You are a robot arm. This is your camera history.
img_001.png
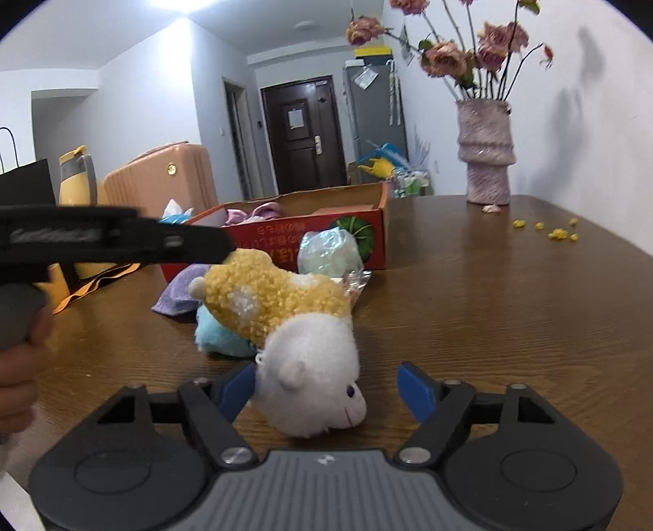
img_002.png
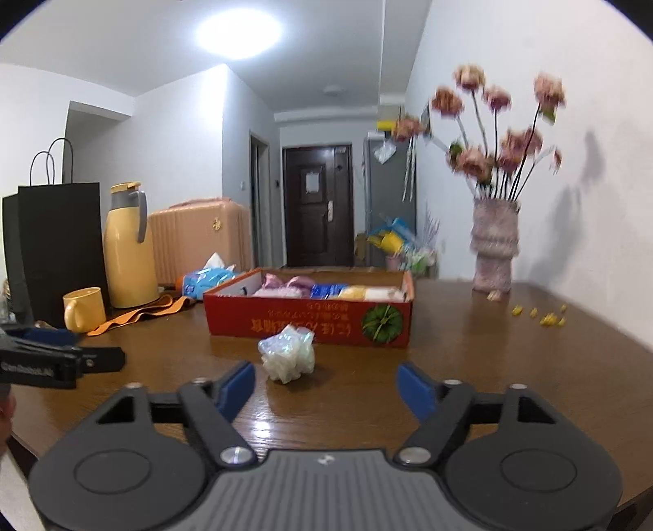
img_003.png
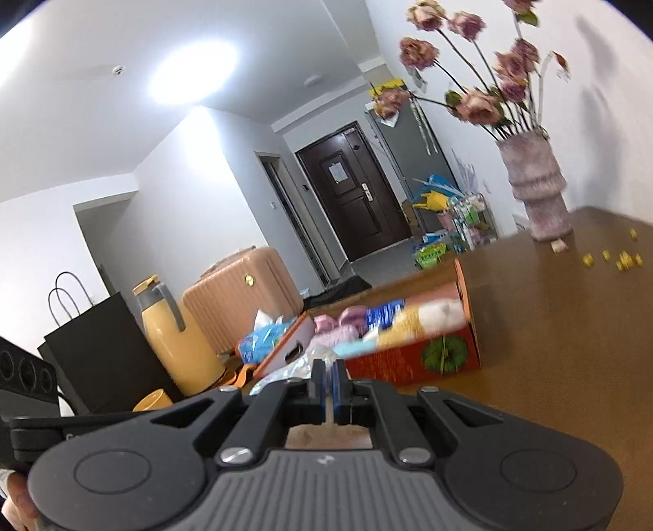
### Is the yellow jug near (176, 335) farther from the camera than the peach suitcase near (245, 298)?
No.

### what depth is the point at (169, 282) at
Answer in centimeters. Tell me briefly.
Around 349.3cm.

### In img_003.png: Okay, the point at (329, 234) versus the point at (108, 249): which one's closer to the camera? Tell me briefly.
Pretty sure it's the point at (108, 249).

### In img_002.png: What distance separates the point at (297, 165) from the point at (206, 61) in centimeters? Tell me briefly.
It's about 261.2cm.

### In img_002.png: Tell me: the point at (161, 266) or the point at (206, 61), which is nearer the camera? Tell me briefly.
Looks like the point at (161, 266).

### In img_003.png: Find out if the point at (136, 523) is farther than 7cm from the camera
No.

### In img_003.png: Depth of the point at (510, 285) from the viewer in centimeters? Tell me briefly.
The depth is 45.8cm.

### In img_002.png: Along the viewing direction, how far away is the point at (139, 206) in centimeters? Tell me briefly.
It's about 62.3cm away.

